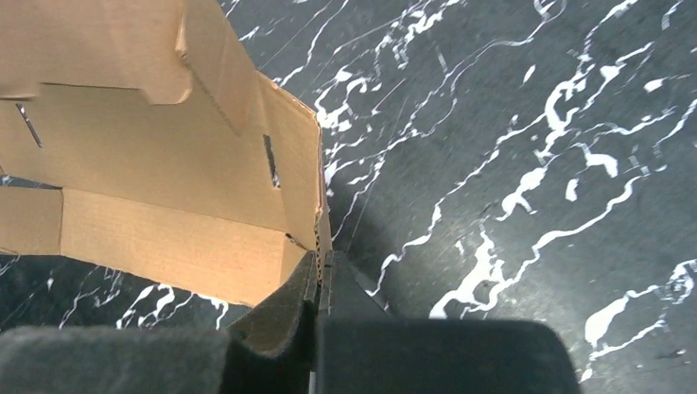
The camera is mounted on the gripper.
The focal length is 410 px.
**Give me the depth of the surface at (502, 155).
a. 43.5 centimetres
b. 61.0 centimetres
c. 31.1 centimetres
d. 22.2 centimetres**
d. 22.2 centimetres

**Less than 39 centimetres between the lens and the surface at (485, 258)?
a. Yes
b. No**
a. Yes

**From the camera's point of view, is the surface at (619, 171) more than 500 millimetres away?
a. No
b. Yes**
a. No

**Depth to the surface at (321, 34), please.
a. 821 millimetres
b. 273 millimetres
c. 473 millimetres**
b. 273 millimetres

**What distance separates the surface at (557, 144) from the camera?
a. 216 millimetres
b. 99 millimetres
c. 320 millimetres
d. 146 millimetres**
a. 216 millimetres

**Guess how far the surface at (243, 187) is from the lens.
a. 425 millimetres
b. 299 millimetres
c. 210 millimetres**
c. 210 millimetres

